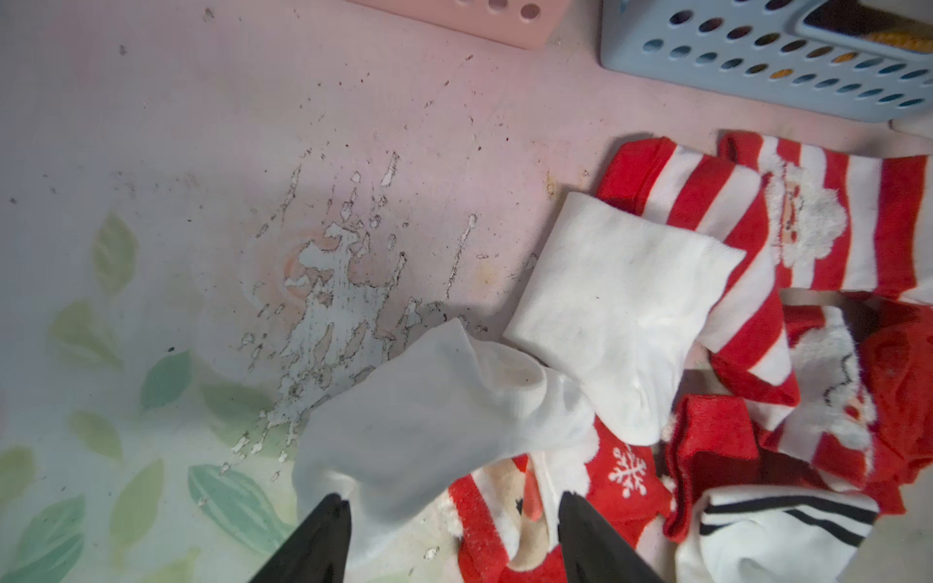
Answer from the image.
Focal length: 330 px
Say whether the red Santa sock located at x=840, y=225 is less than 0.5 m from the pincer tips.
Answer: Yep
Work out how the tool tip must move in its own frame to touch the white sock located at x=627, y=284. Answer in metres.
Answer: 0.08 m to the right / 0.03 m up / 0.08 m forward
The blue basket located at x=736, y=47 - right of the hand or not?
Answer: Yep
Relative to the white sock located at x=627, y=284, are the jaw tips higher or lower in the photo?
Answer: Lower
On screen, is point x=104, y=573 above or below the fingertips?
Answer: Below
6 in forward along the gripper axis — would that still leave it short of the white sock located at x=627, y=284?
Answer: Nope
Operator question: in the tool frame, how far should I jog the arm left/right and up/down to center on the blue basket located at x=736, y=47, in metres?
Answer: 0.13 m to the right / 0.12 m up
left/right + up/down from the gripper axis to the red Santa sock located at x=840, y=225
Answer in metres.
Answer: 0.22 m to the right / 0.04 m up
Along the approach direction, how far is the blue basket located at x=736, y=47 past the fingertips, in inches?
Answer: Approx. 5 in
